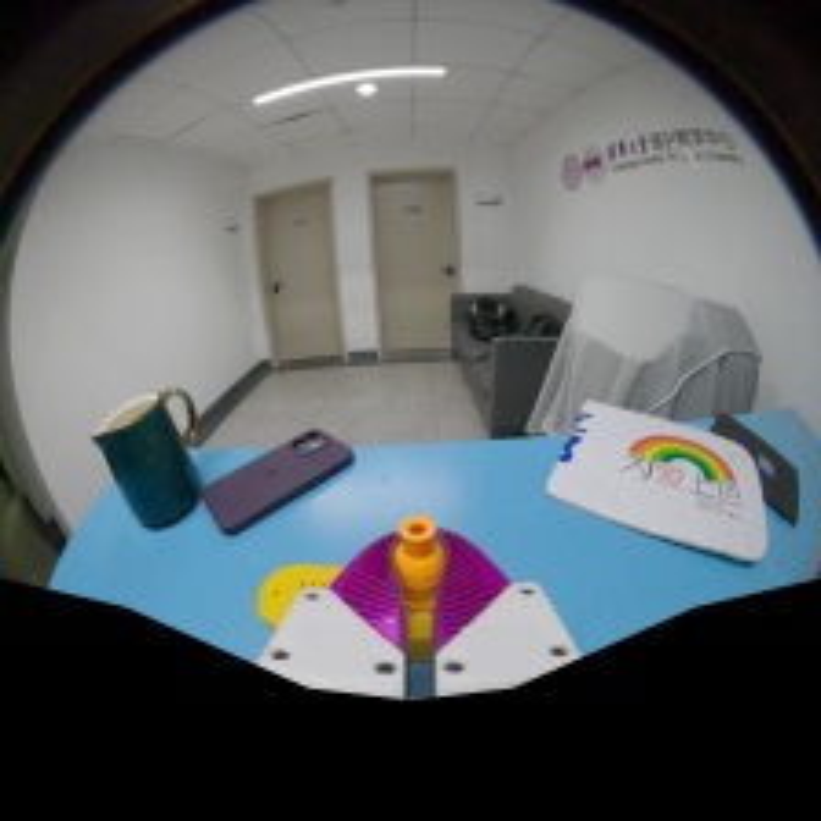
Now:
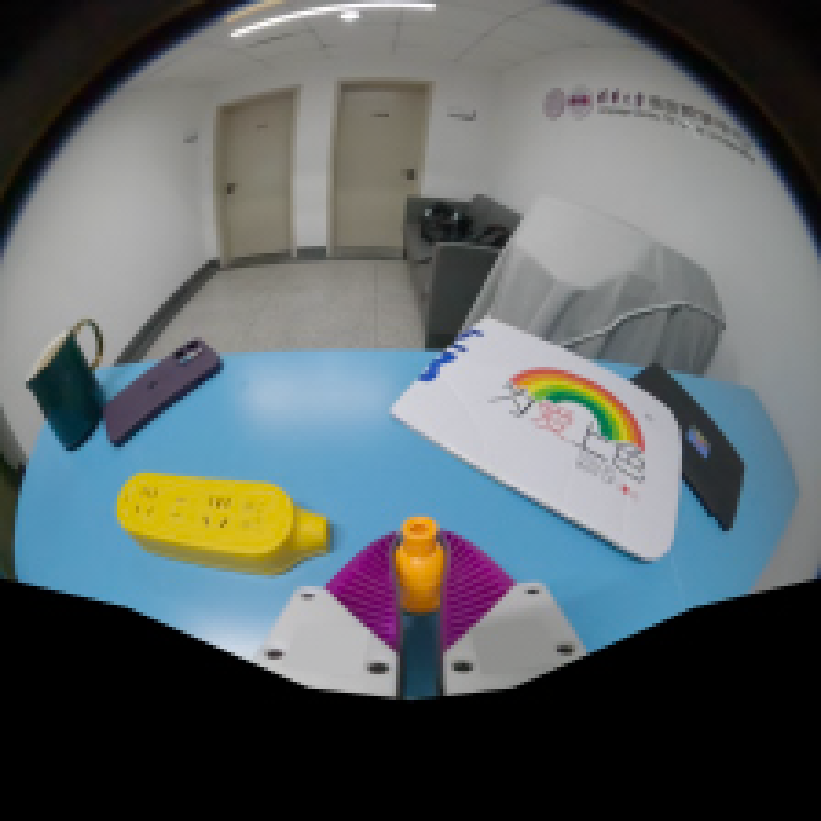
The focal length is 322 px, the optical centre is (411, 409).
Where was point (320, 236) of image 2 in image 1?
[371, 339]
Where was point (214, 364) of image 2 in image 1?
[346, 456]
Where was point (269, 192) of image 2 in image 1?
[316, 294]
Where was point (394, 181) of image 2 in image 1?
[435, 279]
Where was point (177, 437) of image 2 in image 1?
[317, 531]
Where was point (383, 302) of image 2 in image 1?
[440, 402]
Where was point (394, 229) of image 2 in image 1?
[441, 329]
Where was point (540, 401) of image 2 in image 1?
[657, 464]
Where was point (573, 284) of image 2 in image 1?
[640, 358]
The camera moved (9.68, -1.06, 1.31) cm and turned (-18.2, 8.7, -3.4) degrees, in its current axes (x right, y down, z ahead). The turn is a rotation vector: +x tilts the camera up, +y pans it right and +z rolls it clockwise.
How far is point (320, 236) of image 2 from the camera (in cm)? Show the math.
Match in image 1: (371, 339)
Lens distortion: too large to triangulate
Depth ~ 289.4 cm
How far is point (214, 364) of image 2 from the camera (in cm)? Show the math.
Match in image 1: (346, 456)
Lens distortion: too large to triangulate
Depth ~ 29.7 cm
